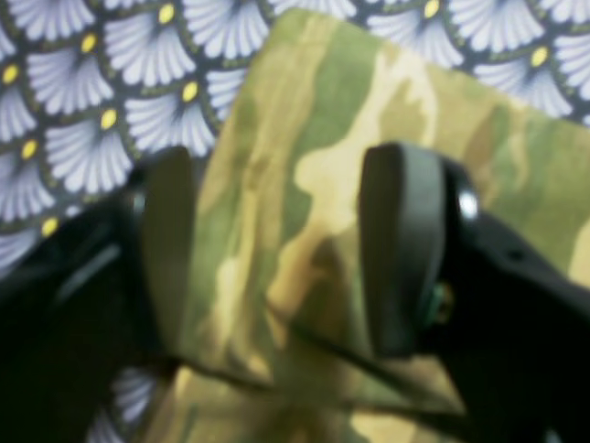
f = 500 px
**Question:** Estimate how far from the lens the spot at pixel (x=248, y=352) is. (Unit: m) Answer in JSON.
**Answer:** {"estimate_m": 0.141}

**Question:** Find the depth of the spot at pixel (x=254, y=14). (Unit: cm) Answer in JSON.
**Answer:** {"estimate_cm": 16.6}

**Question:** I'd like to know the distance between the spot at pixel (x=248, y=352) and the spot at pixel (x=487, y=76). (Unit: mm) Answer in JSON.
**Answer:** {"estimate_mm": 116}

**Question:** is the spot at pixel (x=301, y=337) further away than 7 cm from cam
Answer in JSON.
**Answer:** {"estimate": true}

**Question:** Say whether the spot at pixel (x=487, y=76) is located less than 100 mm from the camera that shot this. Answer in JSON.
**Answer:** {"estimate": false}

